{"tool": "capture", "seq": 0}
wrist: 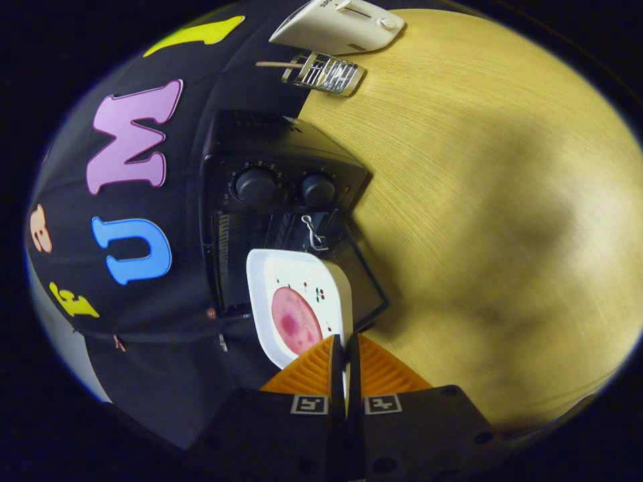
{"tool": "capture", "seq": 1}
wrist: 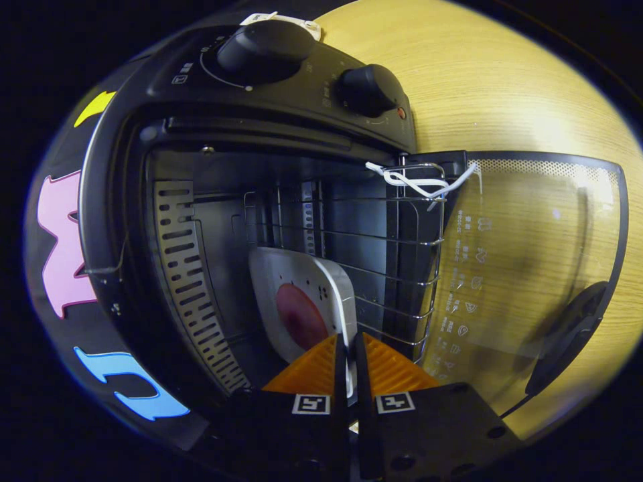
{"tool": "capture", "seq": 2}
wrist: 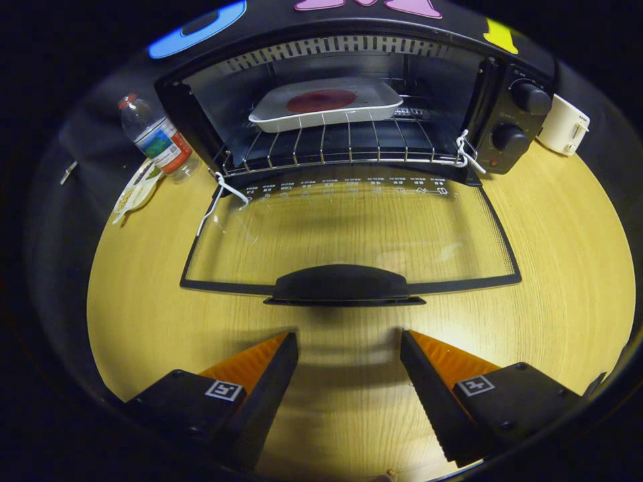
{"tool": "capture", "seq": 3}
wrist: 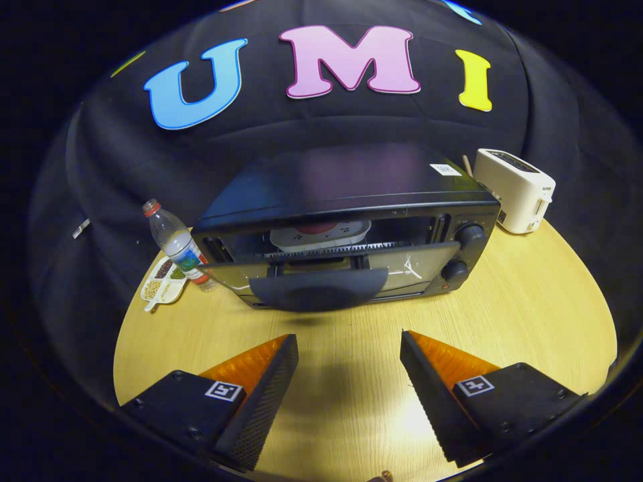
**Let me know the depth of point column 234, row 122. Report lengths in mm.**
Roughly 490 mm.

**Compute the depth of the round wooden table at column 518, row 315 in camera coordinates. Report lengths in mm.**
I'd estimate 191 mm.

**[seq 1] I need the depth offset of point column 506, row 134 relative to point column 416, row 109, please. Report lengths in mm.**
Depth difference is -47 mm.

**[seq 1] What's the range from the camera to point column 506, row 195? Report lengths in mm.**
107 mm.

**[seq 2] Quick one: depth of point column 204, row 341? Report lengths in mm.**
That's 164 mm.

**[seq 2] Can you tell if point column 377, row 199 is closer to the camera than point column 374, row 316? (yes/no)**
no

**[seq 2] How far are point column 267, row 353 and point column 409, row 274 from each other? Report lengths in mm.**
It comes to 129 mm.

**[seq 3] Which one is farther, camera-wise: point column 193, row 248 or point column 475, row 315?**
Point column 193, row 248 lies farther out.

